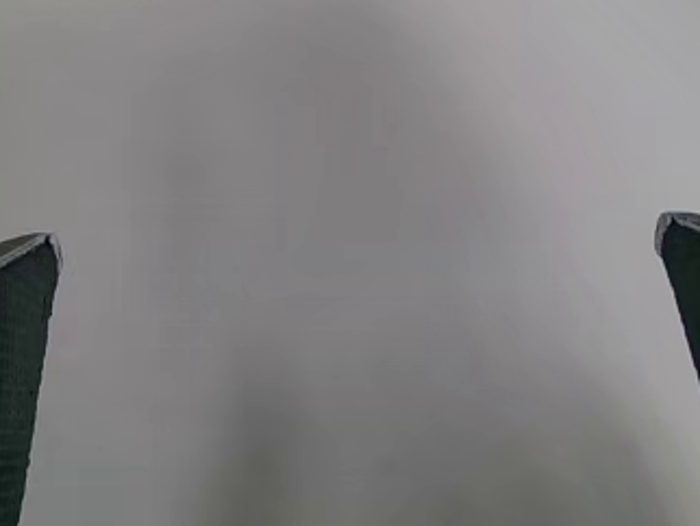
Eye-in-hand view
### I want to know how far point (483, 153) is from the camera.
257 mm from the camera.

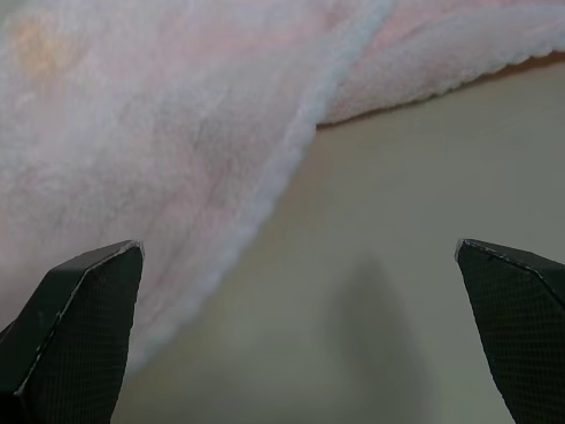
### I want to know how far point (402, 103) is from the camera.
172 mm from the camera.

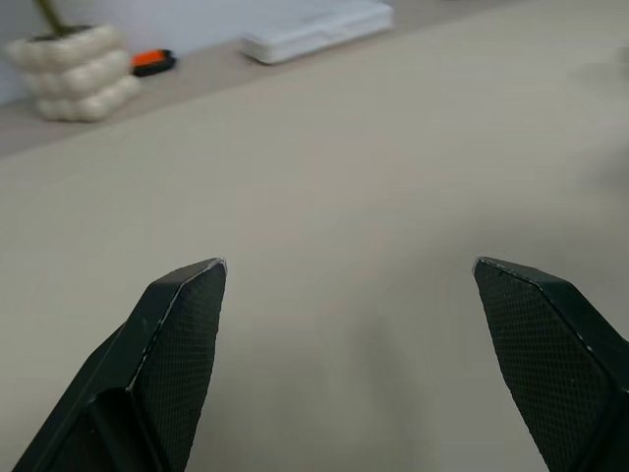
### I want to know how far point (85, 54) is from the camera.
398 mm from the camera.

